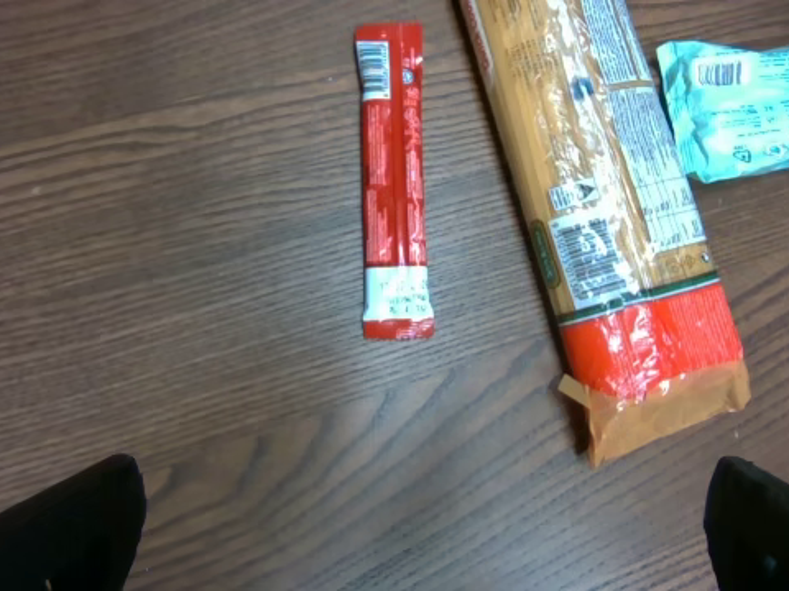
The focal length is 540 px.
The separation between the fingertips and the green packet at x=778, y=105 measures 0.29 m.
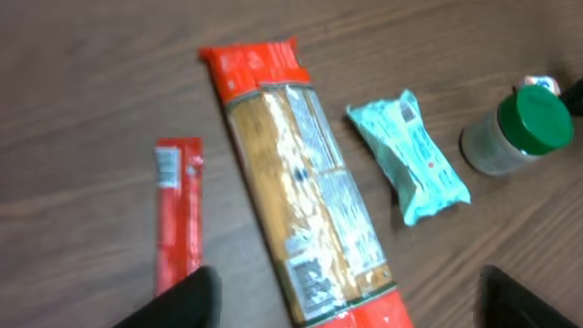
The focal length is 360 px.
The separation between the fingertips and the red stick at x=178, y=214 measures 0.20 m.
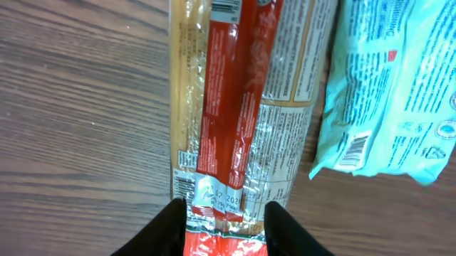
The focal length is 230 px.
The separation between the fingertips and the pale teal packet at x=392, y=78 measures 0.11 m.
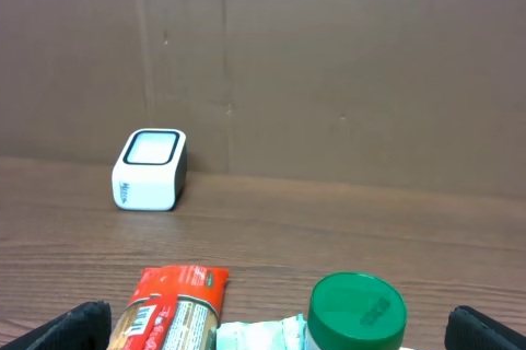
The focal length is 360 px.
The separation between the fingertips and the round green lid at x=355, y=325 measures 0.15 m.
